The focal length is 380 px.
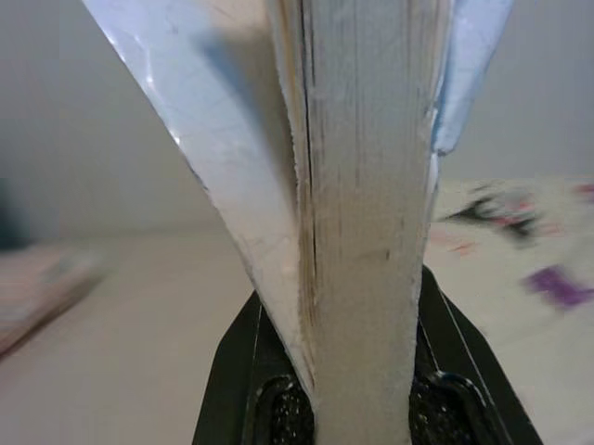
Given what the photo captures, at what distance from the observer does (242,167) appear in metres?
0.061

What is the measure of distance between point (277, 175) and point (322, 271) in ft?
0.056

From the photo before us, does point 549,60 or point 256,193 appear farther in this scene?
point 549,60

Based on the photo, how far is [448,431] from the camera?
0.198 feet

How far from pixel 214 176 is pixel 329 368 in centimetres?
3.7

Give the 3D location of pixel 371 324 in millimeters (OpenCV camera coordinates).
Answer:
(12, 17, 62)

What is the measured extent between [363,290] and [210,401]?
3.1cm

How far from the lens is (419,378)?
0.063m

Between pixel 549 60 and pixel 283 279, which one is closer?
pixel 283 279

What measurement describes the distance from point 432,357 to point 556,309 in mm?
649

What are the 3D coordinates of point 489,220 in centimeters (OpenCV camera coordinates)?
(43.9, -0.6, 86.0)

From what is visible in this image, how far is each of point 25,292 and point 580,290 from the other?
1081mm

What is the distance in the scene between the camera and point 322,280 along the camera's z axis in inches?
2.41

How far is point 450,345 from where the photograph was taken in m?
0.068

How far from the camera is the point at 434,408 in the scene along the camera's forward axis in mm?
63

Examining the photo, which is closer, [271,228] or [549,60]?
[271,228]

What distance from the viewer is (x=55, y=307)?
2.833 ft

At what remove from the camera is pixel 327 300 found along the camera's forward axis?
61 millimetres

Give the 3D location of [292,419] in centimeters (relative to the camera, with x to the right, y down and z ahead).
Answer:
(-0.1, 3.3, 6.3)

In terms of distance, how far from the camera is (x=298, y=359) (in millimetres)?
63
